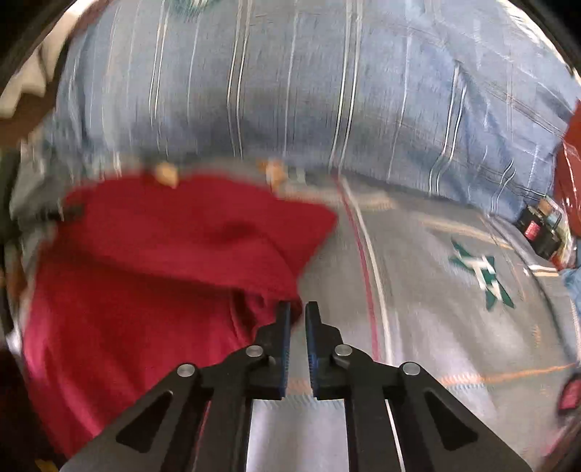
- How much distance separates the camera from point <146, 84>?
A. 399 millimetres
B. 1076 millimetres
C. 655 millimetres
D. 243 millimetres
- D
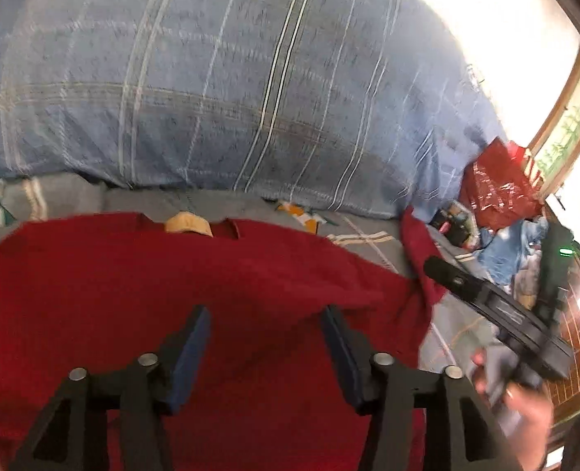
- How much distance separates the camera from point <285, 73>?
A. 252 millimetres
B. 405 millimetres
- A
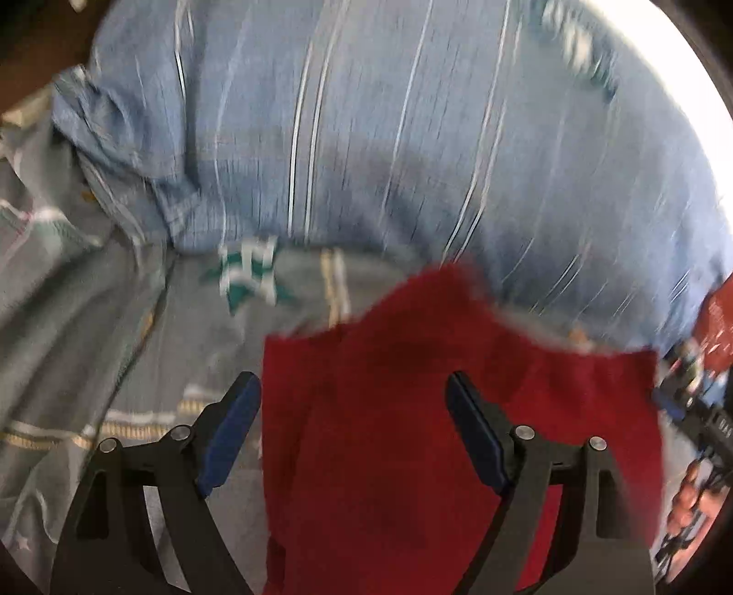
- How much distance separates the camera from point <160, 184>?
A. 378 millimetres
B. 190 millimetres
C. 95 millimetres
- B
